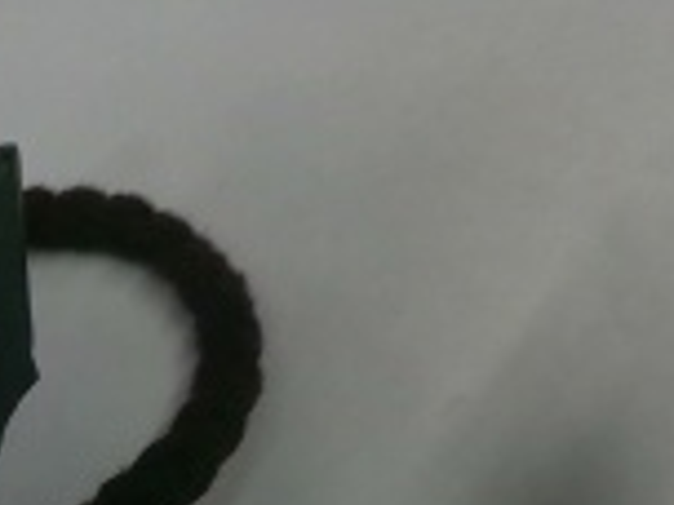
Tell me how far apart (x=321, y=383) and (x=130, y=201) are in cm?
4.0

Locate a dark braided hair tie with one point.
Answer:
(130, 414)

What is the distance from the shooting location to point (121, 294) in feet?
0.454

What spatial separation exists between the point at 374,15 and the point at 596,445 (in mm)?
80

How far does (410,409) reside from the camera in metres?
0.132

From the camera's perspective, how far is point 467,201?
147 millimetres

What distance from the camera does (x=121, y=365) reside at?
13.4cm

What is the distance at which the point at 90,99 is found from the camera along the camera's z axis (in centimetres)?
15.5

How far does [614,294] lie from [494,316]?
0.058 feet

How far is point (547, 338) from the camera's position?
137 millimetres

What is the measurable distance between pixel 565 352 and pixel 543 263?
0.55 inches

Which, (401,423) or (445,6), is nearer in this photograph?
(401,423)

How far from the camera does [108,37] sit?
0.530 ft

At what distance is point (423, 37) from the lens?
0.163m

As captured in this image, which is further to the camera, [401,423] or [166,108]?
[166,108]

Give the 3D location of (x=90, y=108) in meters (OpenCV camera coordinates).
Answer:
(-0.040, -0.024, 0.154)

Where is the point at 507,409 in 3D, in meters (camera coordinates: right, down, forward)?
(0.023, 0.021, 0.132)
